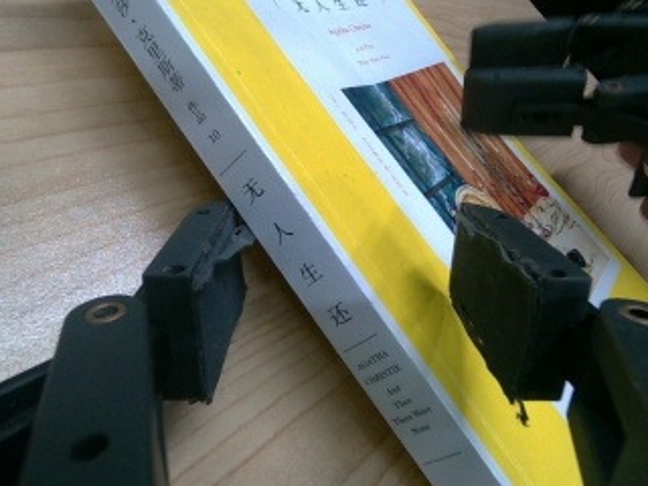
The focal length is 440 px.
<question>What's the z-distance of the yellow book near (337, 173) from the camera? Answer 'N/A' if you can't see it.</question>
<answer>10.3 centimetres</answer>
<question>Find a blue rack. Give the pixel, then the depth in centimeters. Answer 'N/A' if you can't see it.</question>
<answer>N/A</answer>
<question>Give me the direct distance from point (578, 308) to point (100, 337).</question>
<answer>7.2 centimetres</answer>
<question>From where the camera stands, is point (432, 203) or point (347, 422) closer?</question>
<answer>point (347, 422)</answer>
